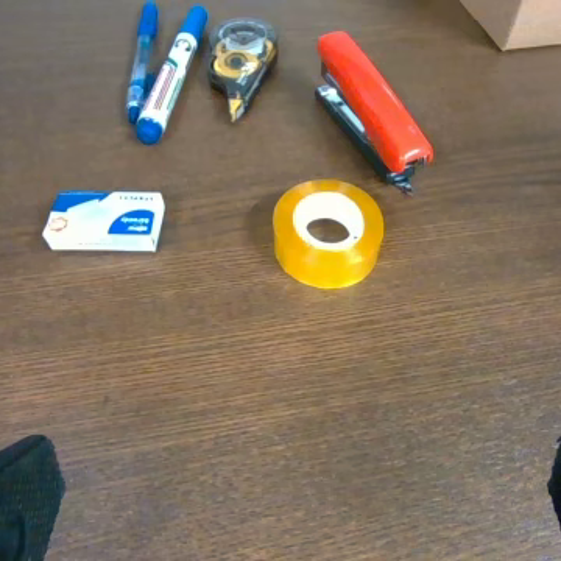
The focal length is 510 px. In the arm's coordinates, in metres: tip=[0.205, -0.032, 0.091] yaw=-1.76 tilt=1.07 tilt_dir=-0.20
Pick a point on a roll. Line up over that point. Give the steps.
Roll: pixel (323, 264)
Going straight down, the gripper lands at: (299, 544)
Offset right in the picture ≈ 0.008 m
Offset up in the picture ≈ 0.116 m
Picture right, in the arm's axes = (cos(yaw), sin(yaw)) = (cos(-1.76), sin(-1.76)) = (-0.188, -0.982)
Picture up, in the arm's axes = (-sin(yaw), cos(yaw)) = (0.982, -0.188)
Move = offset right · picture right + offset up · picture up = 0.008 · (-0.188, -0.982) + 0.116 · (0.982, -0.188) = (0.112, -0.030) m
Target = tip + move = (0.205, -0.032) + (0.112, -0.030) = (0.317, -0.062) m
Distance to move = √(0.112² + (-0.030)²) = 0.116 m
Lined up already (within 0.02 m)? 0.116 ≥ 0.02, so no
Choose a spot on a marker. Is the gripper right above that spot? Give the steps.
Marker: pixel (150, 125)
Going straight down, the gripper lands at: (299, 544)
Offset right in the picture ≈ -0.090 m
Offset up in the picture ≈ 0.211 m
Picture right, in the arm's axes = (cos(yaw), sin(yaw)) = (cos(-1.76), sin(-1.76)) = (-0.188, -0.982)
Picture up, in the arm's axes = (-sin(yaw), cos(yaw)) = (0.982, -0.188)
Move = offset right · picture right + offset up · picture up = -0.090 · (-0.188, -0.982) + 0.211 · (0.982, -0.188) = (0.224, 0.049) m
Target = tip + move = (0.205, -0.032) + (0.224, 0.049) = (0.429, 0.017) m
Distance to move = √(0.224² + 0.049²) = 0.229 m
Lined up (within 0.02 m)? 0.229 ≥ 0.02, so no
